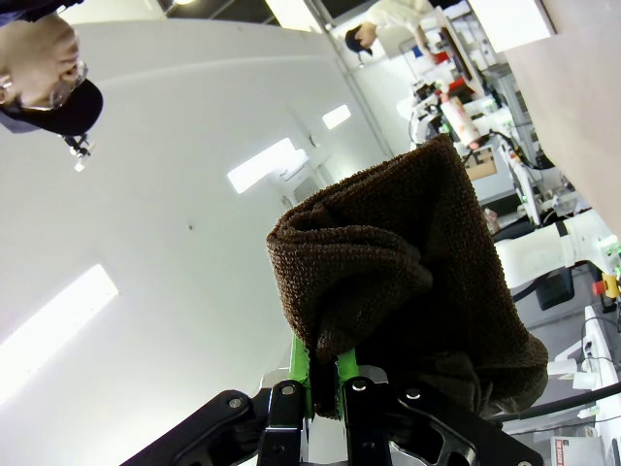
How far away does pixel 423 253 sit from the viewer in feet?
0.399

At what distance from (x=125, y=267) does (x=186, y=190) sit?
0.692 metres

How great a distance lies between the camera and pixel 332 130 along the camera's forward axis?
4.305 m

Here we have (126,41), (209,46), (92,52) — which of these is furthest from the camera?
(209,46)

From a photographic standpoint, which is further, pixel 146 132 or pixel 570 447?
pixel 146 132

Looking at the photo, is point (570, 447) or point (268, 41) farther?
point (268, 41)

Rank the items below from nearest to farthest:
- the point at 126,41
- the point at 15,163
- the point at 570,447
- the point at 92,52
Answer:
the point at 570,447 < the point at 15,163 < the point at 92,52 < the point at 126,41

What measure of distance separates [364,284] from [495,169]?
3.520 metres

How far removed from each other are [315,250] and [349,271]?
13 millimetres

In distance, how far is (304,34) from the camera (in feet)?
15.788

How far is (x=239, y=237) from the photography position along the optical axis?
2.411m

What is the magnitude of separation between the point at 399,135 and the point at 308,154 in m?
3.094

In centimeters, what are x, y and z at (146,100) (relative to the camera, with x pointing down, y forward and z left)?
(-93.3, 203.0, 108.0)

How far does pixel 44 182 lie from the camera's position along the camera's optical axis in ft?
4.483

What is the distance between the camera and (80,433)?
1178 mm

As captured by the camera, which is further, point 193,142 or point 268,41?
point 268,41

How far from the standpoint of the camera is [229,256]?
89.92 inches

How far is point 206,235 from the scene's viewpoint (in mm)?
2182

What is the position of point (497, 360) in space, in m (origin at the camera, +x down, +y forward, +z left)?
(0.047, 0.120, -0.074)

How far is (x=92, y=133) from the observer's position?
1650 millimetres

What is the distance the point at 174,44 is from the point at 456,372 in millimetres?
3014

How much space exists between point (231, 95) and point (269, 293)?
1.709 metres

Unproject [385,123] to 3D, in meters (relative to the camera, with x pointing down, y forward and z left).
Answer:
(-2.127, 6.026, -1.377)
